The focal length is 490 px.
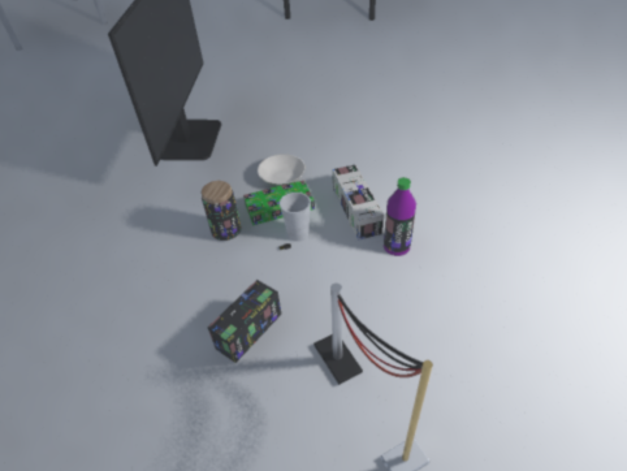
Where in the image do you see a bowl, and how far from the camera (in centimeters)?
(281, 169), 149.9 centimeters

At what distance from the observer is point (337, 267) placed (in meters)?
1.222

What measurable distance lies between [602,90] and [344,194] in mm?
1110

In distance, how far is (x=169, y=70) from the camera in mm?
1436

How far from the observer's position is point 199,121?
5.558 ft

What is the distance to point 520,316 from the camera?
43.00 inches

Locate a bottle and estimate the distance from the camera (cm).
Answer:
(400, 219), 114.6 cm

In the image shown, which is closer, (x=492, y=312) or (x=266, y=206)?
(x=492, y=312)

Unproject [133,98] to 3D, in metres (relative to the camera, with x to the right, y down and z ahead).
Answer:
(-0.431, -0.327, 1.207)

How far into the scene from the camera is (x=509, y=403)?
95.1 centimetres

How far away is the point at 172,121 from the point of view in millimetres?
1457

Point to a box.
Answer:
[358, 202]

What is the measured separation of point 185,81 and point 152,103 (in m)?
0.282

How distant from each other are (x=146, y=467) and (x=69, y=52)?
1.850 m

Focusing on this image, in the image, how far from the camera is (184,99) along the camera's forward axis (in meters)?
1.555

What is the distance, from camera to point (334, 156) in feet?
5.051

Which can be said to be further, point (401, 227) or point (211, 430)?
point (401, 227)

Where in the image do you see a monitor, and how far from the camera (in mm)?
(164, 65), 1397 mm

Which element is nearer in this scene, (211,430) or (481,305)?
(211,430)

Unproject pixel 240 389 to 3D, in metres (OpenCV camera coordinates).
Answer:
(-0.150, 0.317, 1.003)

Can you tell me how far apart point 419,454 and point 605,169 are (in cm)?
105.2
